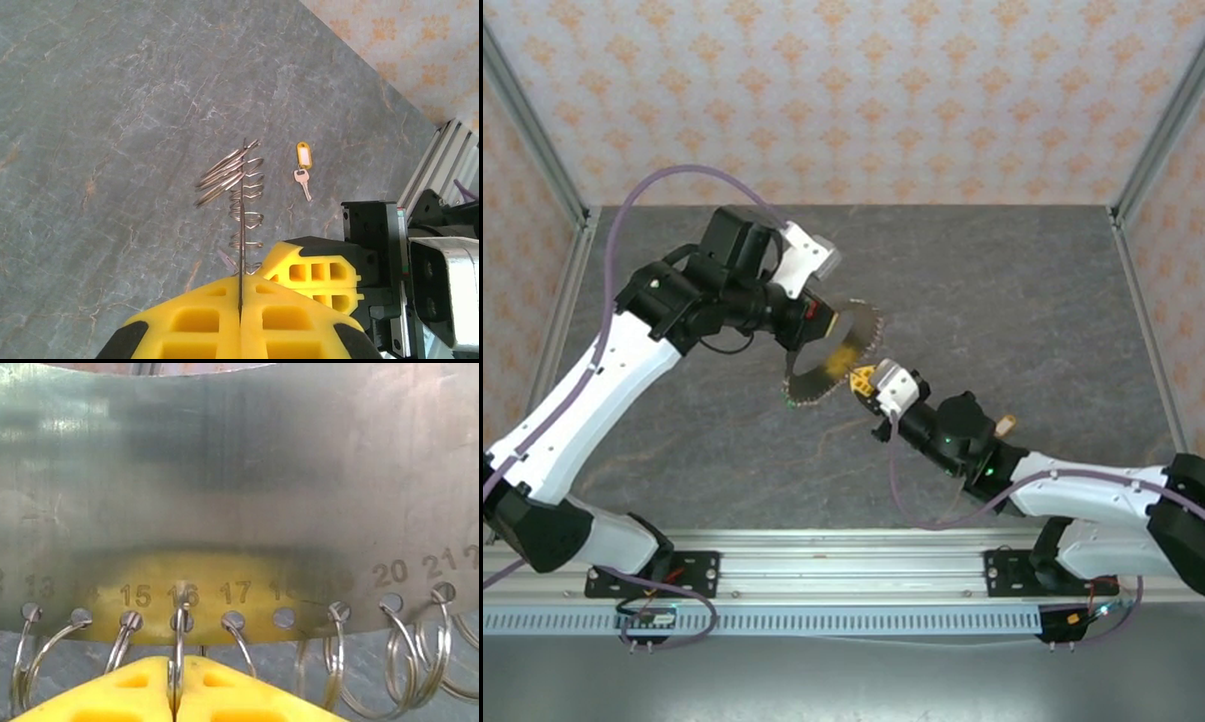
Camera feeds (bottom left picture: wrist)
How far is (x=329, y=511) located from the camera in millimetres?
95

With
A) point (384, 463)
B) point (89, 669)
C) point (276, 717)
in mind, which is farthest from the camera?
point (89, 669)

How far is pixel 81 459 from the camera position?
0.088 meters

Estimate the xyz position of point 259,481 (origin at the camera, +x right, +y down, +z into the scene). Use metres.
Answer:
(0.004, -0.011, 0.092)

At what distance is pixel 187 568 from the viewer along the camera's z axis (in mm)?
96

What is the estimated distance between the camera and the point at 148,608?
3.84 inches

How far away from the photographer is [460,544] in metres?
0.101

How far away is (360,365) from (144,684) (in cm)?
6.7

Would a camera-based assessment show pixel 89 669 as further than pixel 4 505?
Yes

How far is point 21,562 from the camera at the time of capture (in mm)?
93

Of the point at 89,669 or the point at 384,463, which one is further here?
the point at 89,669

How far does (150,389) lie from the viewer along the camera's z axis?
87 millimetres

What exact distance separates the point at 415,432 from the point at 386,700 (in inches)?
14.15

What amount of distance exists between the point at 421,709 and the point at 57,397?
405 millimetres

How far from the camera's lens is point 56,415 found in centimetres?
8.6

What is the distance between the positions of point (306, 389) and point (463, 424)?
0.030m

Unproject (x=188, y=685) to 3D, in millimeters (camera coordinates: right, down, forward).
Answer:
(-8, 22, 79)

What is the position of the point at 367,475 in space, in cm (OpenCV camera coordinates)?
(2.3, -1.3, 9.4)

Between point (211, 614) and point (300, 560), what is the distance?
2.0 centimetres

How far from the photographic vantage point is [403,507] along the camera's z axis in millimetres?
97

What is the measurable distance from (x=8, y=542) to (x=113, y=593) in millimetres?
23

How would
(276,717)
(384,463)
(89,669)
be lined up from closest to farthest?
1. (276,717)
2. (384,463)
3. (89,669)
